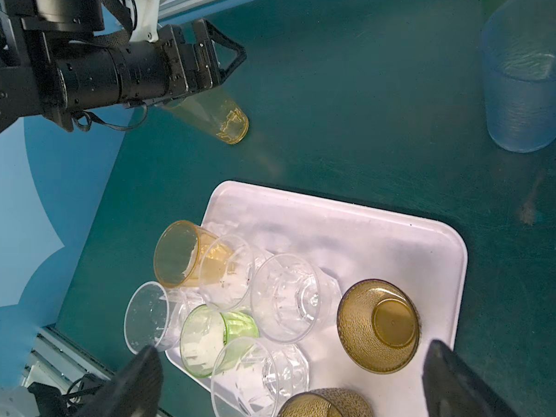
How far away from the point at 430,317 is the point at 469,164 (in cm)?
16.8

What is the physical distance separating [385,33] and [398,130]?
16.0 cm

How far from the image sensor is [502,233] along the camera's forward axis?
12.67 inches

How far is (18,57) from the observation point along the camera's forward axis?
230 millimetres

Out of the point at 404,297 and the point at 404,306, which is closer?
the point at 404,297

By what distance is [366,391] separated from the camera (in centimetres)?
35.3

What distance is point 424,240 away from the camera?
1.167 feet

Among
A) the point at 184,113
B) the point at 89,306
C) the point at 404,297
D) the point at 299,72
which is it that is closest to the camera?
the point at 404,297

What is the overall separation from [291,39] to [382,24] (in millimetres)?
169

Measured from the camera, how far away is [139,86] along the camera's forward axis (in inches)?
11.75

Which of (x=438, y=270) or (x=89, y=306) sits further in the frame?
(x=89, y=306)

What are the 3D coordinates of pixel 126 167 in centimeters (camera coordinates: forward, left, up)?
(72.5, 34.9, 9.2)

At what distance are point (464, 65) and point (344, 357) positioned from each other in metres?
0.370

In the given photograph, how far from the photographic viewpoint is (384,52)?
1.464 ft

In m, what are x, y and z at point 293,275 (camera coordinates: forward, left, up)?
(0.414, -0.021, -0.079)

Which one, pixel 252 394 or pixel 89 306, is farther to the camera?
pixel 89 306

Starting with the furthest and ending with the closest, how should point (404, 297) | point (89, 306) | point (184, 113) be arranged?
point (89, 306) > point (184, 113) > point (404, 297)

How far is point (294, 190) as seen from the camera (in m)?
0.468

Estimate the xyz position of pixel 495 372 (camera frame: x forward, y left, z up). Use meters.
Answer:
(0.300, -0.205, -0.144)

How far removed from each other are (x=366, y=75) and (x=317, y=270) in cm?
27.7

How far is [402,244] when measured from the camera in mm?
368

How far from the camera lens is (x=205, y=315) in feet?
1.328

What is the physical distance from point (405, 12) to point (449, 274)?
0.362m
